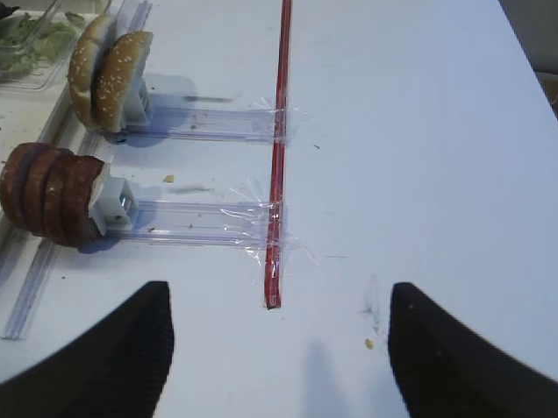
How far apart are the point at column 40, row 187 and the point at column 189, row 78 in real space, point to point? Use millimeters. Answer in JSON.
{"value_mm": 203}
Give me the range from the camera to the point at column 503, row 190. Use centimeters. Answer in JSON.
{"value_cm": 36}
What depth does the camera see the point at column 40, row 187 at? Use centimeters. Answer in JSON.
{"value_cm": 26}
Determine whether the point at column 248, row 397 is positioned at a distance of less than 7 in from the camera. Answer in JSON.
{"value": false}
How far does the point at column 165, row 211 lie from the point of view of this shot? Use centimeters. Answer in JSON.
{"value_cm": 33}
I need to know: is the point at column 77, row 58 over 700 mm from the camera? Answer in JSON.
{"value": false}
